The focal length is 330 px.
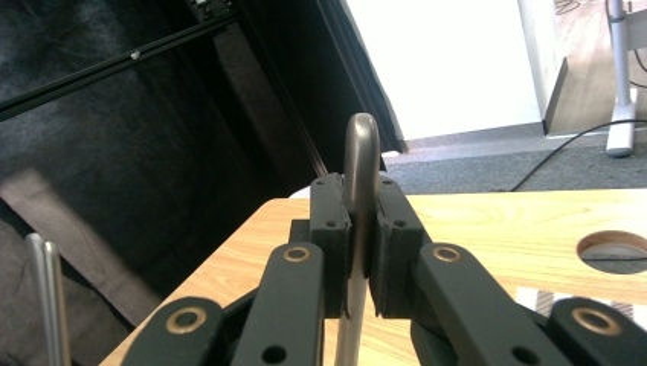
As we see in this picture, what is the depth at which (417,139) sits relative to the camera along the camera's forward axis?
1.950 metres

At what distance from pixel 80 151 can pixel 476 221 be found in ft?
3.892

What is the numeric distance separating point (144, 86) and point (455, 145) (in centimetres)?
150.0

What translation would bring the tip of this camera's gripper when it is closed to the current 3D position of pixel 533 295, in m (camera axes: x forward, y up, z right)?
(0.159, -0.086, 0.165)

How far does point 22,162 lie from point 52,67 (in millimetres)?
306

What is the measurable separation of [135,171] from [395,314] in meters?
1.284

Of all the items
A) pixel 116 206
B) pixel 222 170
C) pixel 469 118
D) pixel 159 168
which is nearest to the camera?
pixel 116 206

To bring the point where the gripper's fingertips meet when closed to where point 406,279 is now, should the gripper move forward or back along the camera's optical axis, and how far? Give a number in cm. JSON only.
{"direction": "back", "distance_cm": 3.2}

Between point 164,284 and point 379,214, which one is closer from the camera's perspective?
point 379,214

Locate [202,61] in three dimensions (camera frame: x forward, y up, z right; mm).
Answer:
(1354, 495, -494)

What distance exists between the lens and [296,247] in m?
0.072

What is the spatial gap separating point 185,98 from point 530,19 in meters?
1.491

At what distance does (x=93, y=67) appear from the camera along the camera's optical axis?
1.039 metres

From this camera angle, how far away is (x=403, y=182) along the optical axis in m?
1.759

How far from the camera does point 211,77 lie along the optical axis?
138.4 centimetres

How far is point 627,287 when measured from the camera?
0.244m

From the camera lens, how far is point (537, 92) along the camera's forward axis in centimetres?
148.1

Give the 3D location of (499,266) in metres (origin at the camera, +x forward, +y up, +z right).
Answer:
(0.309, -0.078, 0.165)

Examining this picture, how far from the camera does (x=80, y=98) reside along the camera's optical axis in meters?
1.057

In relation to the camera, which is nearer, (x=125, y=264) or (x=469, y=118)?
(x=125, y=264)

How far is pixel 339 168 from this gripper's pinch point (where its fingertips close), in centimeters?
152.9

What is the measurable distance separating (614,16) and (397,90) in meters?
0.923

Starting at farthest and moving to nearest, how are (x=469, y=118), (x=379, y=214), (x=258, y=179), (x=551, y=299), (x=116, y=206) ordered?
(x=469, y=118) > (x=258, y=179) > (x=116, y=206) > (x=551, y=299) > (x=379, y=214)

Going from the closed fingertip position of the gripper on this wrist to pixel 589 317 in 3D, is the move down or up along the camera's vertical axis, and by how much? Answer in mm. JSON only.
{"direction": "down", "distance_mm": 16}

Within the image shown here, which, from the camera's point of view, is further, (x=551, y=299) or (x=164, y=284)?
(x=164, y=284)

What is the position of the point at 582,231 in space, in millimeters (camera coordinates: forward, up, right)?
(300, -44, 236)

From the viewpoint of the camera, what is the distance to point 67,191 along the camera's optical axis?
1040 millimetres
